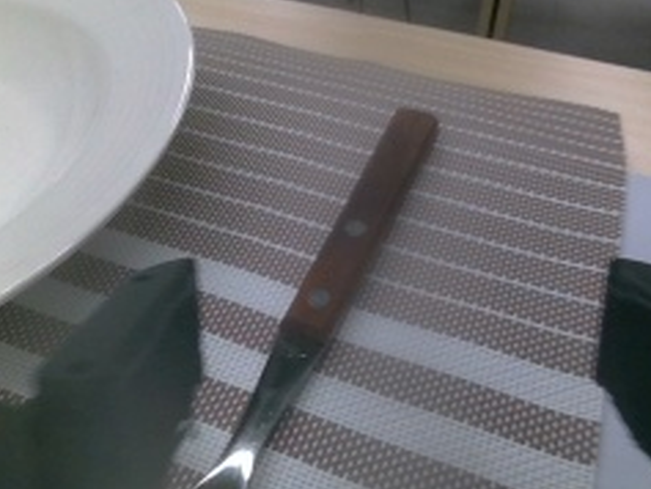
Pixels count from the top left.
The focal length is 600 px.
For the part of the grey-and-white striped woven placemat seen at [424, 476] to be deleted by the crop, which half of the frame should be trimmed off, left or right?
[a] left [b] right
b
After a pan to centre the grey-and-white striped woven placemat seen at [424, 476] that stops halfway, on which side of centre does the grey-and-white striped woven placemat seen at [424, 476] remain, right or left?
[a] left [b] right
b
